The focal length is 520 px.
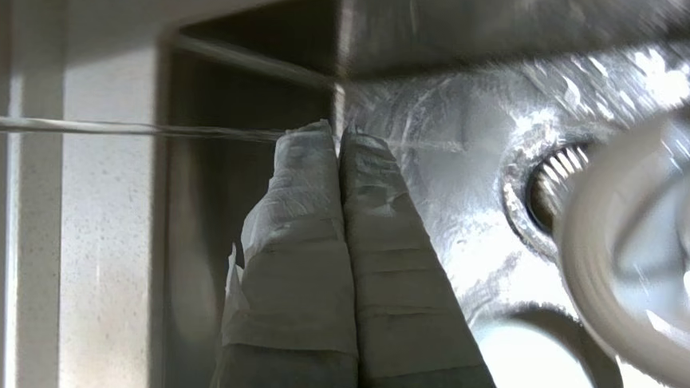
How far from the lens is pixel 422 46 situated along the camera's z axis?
43.3 cm

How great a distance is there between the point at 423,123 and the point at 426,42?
9.6 cm

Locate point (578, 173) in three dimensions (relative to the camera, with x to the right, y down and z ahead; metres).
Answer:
(0.173, -0.016, 0.413)

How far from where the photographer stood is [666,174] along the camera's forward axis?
1.270ft

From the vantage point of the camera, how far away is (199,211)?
432 millimetres

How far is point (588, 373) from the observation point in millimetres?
413

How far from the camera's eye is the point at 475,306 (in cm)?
47.2

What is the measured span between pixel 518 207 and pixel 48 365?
464 mm

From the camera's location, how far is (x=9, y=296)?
46.3cm

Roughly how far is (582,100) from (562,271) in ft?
0.426

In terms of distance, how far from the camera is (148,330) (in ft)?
1.330

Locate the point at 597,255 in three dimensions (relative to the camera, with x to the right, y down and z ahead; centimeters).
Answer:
(18.3, 4.5, 40.8)

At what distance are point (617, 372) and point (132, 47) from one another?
44.6 centimetres

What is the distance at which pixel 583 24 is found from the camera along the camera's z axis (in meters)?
0.374

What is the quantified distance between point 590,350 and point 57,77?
1.689ft

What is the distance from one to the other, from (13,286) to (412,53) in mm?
425

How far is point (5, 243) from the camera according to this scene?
457mm

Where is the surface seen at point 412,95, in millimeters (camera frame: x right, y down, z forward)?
(62, -95, 508)
